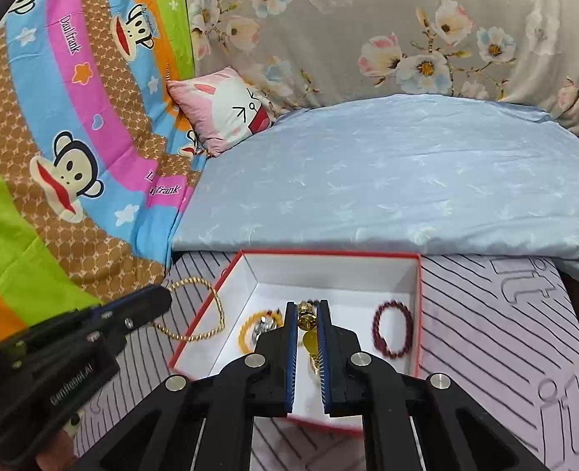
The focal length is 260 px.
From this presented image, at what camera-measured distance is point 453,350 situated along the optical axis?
206mm

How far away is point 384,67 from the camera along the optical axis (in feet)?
2.565

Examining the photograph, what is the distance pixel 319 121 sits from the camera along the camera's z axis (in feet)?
2.797

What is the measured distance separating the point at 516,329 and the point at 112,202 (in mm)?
757

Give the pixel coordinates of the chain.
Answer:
(182, 338)

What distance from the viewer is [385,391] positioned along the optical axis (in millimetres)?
56

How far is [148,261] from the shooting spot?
467mm

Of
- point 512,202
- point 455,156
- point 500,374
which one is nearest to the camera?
point 500,374

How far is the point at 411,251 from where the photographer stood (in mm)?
311

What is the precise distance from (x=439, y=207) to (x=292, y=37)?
2.881 ft

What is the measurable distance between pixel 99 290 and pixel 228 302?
306 mm

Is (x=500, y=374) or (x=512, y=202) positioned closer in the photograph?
(x=500, y=374)

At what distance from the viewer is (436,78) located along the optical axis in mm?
735

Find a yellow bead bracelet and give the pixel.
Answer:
(309,342)

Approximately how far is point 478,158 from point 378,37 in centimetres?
62.3

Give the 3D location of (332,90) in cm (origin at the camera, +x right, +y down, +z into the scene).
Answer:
(16.5, -59.9, 92.4)

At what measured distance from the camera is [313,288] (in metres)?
0.336

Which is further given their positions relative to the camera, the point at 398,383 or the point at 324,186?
the point at 324,186

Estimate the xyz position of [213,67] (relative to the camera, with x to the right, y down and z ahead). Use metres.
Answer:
(-0.340, -0.724, 0.900)
